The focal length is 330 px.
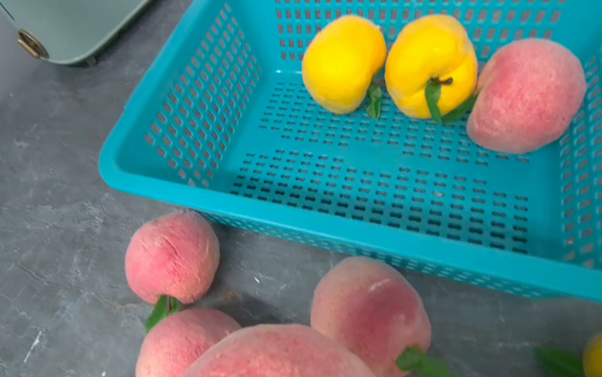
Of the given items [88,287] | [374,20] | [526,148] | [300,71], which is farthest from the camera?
[300,71]

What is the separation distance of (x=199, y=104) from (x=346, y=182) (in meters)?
0.151

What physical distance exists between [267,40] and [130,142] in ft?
0.675

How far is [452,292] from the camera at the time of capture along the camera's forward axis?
247mm

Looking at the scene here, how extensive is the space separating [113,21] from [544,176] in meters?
0.548

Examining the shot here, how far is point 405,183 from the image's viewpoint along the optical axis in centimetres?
29.8

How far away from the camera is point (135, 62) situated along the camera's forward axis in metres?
0.473

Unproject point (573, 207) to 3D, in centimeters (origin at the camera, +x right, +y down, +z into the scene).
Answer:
(18.9, 1.4, 24.0)

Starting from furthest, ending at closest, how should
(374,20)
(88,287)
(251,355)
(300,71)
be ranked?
(300,71)
(374,20)
(88,287)
(251,355)

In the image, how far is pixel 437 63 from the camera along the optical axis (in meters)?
0.281

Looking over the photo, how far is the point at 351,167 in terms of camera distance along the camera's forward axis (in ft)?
1.038

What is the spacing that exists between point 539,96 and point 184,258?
0.890 feet

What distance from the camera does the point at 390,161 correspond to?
31.3 cm

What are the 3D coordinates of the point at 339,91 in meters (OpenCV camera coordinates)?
(0.034, -0.081, 0.311)

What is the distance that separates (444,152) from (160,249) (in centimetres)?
25.3

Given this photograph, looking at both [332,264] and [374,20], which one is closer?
[332,264]

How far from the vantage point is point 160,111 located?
0.269 m

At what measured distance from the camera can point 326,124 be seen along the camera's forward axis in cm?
34.9

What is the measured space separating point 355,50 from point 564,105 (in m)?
0.158

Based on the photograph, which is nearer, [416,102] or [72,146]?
[416,102]

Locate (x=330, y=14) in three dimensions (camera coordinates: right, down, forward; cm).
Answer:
(2.7, -15.9, 34.8)

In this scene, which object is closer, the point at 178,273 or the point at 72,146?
the point at 178,273

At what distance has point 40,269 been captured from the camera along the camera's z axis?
0.313 metres
